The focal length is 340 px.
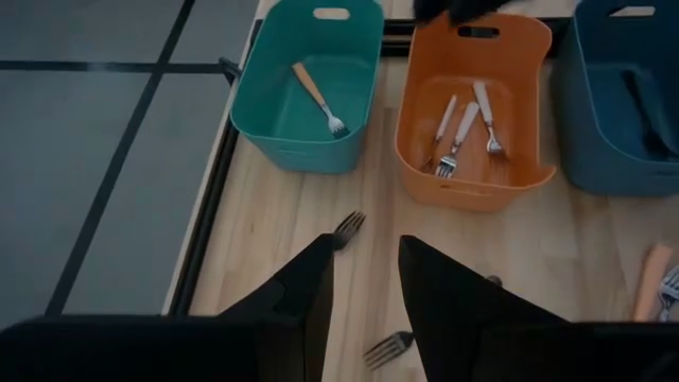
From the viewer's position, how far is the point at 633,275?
43.5 centimetres

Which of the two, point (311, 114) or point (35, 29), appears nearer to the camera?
point (311, 114)

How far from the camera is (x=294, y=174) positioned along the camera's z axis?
21.67 inches

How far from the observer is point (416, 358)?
424 mm

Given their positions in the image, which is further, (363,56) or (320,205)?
(363,56)

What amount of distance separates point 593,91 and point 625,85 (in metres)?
0.05

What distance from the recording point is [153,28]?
6.715 ft

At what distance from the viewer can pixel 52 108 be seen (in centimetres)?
185.6

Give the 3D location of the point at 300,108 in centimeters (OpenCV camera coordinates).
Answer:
(-7.2, -14.9, 60.0)

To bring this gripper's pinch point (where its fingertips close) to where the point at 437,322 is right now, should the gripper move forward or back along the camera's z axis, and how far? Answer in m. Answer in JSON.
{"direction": "back", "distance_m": 0.033}

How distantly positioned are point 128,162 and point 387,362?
1.66 meters

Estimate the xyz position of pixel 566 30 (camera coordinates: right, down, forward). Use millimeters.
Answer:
(368, -269, 557)

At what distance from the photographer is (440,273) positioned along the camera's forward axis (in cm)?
7.8

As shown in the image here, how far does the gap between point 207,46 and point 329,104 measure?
1.66 meters

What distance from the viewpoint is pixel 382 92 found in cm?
59.8

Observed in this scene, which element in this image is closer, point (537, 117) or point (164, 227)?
point (537, 117)

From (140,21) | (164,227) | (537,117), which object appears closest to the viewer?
(537,117)

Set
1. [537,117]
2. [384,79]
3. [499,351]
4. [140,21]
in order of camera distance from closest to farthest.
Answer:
1. [499,351]
2. [537,117]
3. [384,79]
4. [140,21]

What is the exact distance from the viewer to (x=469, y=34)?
51.8 cm

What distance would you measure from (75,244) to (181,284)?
1.38 metres

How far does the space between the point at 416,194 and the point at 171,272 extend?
1.25 metres

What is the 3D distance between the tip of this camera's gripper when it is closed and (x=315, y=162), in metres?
0.39

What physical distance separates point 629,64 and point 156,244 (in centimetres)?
159.2

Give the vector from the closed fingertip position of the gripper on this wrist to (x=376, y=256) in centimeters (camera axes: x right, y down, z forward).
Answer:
(3.8, 6.8, 37.2)

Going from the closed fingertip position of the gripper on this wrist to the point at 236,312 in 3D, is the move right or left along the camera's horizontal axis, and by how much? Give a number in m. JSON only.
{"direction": "left", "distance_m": 0.029}

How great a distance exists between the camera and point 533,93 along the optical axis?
1.613 feet

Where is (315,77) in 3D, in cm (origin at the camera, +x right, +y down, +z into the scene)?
(-4.8, -21.2, 62.5)
